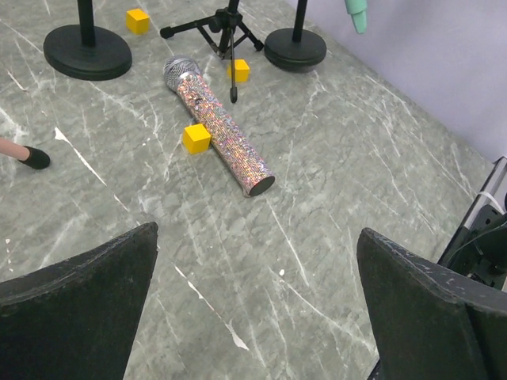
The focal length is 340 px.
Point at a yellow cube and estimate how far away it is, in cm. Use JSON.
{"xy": [196, 134], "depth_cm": 42.3}
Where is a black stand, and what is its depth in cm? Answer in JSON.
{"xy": [85, 51], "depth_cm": 45.8}
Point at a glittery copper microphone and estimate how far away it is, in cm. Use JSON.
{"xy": [184, 79], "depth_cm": 45.5}
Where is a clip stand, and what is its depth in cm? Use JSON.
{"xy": [295, 49], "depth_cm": 62.1}
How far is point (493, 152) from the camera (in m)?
0.698
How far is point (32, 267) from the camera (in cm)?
30.1
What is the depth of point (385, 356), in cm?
11.3
